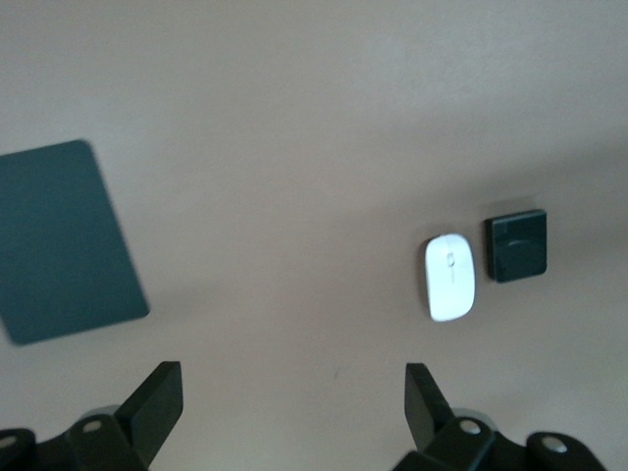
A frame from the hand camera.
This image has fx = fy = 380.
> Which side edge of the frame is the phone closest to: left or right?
right
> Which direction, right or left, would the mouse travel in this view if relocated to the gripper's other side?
left
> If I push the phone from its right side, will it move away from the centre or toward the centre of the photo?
toward the centre
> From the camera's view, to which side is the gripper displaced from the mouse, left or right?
left
